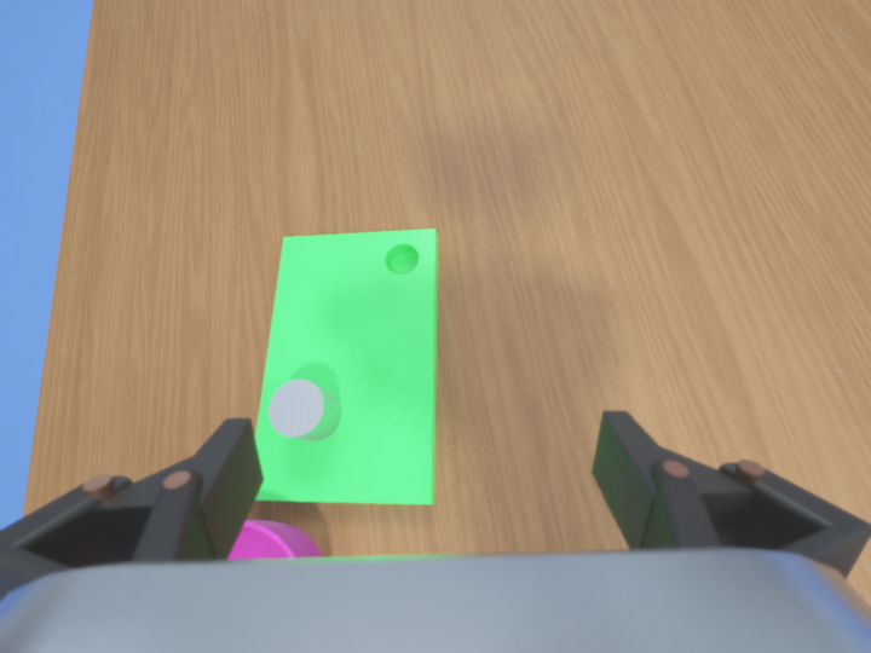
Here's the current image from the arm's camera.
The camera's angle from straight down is 20 degrees.
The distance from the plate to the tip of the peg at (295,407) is 3.1 centimeters.
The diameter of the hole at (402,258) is 2.4 centimeters.
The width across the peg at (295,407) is 3.3 centimeters.
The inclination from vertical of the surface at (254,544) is 90 degrees.
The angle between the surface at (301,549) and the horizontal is 85 degrees.
